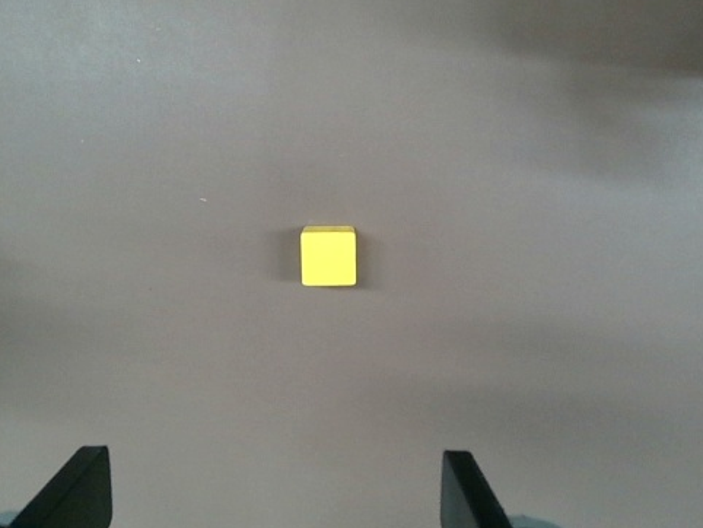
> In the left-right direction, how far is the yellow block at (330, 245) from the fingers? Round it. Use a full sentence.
With respect to the gripper tips, the lateral displacement of the yellow block at (330, 245) is 1 inch to the right.
